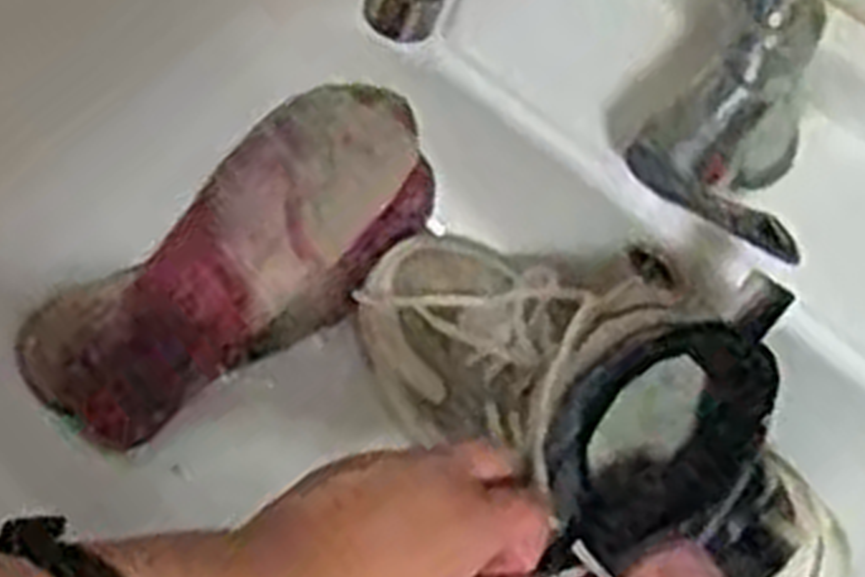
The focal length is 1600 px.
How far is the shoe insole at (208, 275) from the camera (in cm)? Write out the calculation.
Endpoints: (56, 416), (414, 112)
True size ≈ 24.6 cm
Size in the image = √((414 - 56)² + (416 - 112)²) = 470 px
Depth = focal length × true size / size in the image = 1600 × 24.6 / 470 = 83.7 cm
